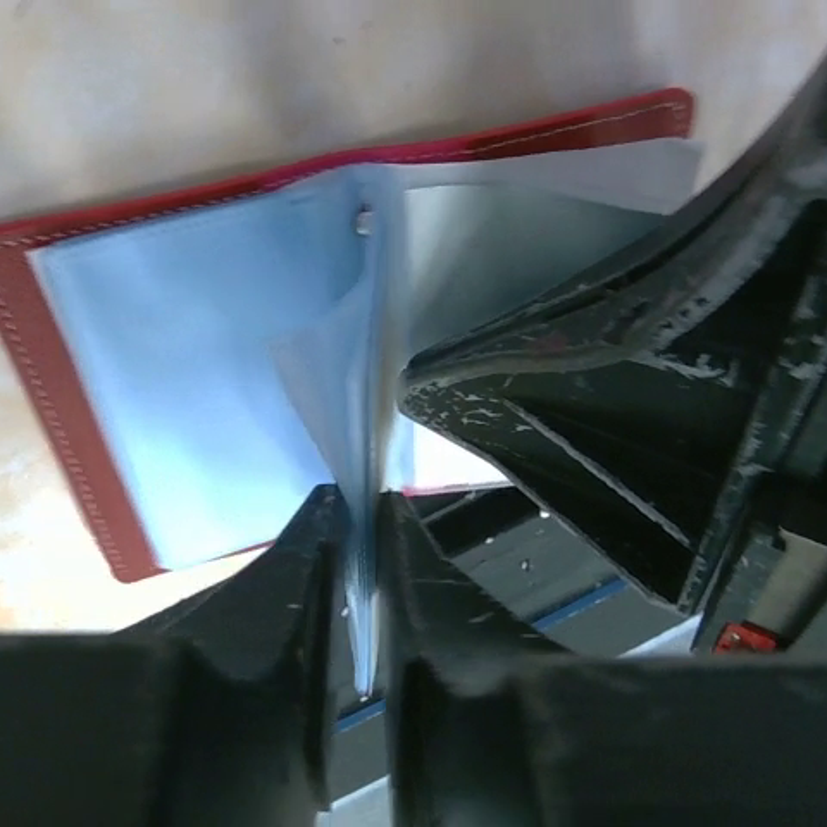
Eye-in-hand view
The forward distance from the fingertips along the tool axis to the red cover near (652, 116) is 8.2 cm.
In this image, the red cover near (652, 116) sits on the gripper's right.
